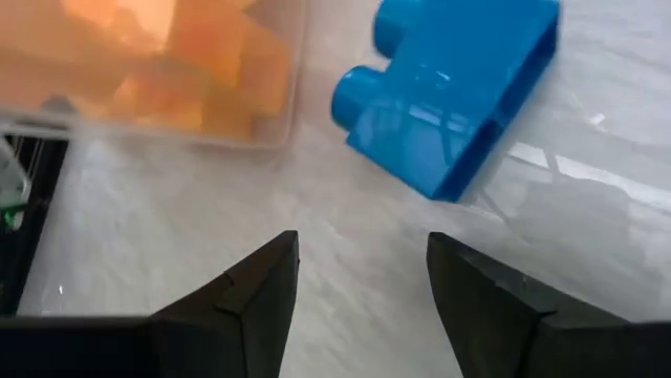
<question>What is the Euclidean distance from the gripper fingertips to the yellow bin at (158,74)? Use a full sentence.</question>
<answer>The Euclidean distance from the gripper fingertips to the yellow bin at (158,74) is 10.1 centimeters.</answer>
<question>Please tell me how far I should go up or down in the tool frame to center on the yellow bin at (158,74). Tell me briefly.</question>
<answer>It's 5.1 centimeters up in the gripper's frame.</answer>
